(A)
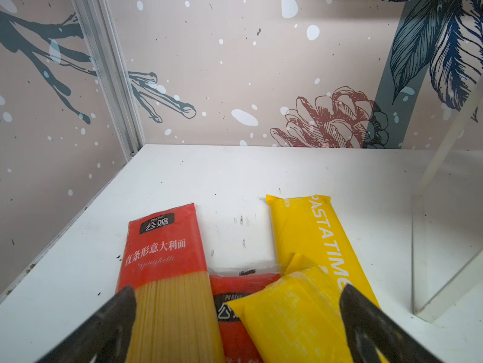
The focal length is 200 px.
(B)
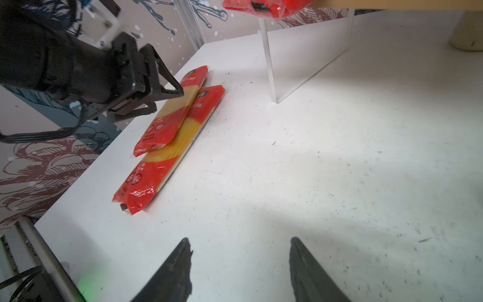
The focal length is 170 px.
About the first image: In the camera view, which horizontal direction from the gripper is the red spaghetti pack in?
left
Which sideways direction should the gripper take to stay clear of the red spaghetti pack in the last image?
right
